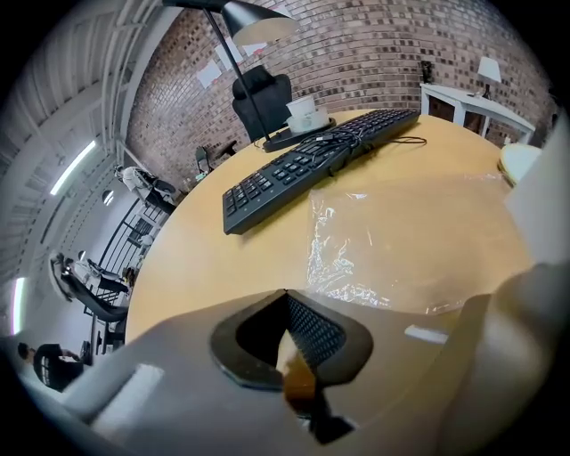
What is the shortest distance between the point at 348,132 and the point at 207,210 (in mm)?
331

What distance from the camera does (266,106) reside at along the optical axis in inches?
33.05

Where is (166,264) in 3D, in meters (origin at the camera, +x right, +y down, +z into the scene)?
(-0.277, 0.091, 0.253)

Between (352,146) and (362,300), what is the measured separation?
7.42 inches

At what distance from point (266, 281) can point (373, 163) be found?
219 mm

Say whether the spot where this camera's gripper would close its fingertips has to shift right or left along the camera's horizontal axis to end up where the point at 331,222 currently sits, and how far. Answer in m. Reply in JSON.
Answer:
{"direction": "right", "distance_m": 0.045}

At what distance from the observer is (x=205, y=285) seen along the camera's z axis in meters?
0.167

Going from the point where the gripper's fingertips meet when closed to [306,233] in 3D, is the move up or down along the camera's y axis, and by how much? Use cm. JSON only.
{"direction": "up", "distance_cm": 4.4}

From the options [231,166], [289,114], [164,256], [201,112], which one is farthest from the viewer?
[201,112]

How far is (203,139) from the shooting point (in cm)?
169.1

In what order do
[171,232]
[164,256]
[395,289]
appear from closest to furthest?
1. [395,289]
2. [164,256]
3. [171,232]

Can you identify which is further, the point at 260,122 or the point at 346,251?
the point at 260,122

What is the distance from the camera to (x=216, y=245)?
0.206 meters

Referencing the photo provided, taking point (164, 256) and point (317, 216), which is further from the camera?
point (164, 256)

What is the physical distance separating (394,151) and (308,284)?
0.793 ft

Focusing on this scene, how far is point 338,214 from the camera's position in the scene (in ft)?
0.477

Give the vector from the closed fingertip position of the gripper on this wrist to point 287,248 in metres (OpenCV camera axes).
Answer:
(-0.004, -0.029, 0.038)

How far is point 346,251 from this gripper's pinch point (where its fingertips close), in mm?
60

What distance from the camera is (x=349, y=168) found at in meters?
0.182

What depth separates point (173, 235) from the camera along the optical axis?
32.6 centimetres

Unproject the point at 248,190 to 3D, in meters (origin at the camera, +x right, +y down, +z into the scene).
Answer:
(-0.055, -0.057, 0.207)

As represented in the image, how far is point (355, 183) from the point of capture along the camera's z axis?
0.528ft

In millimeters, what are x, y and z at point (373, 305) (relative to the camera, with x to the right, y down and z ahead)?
(70, 62, 84)

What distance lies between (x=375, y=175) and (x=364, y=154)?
6.0 centimetres

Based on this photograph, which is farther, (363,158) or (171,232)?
(171,232)

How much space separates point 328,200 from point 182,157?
3163mm

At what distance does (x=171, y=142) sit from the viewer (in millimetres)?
1851
